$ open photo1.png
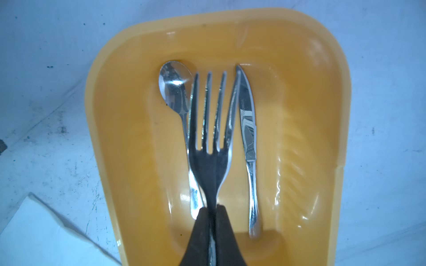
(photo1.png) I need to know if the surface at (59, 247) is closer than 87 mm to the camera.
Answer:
No.
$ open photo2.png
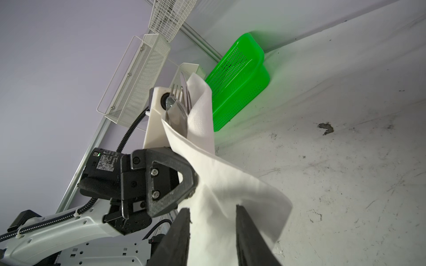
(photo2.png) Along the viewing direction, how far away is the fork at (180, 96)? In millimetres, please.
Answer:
151 mm.
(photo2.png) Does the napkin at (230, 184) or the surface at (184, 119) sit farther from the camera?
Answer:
The surface at (184, 119).
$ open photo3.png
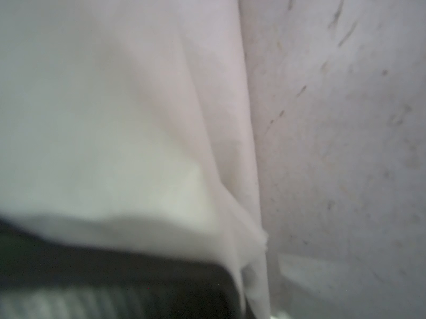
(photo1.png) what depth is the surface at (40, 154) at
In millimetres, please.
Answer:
175 mm.
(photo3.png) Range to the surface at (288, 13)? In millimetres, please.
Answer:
60 mm.
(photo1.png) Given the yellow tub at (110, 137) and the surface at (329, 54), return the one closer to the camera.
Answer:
The surface at (329, 54).
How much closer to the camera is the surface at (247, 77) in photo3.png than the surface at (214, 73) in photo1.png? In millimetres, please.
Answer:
73 mm.
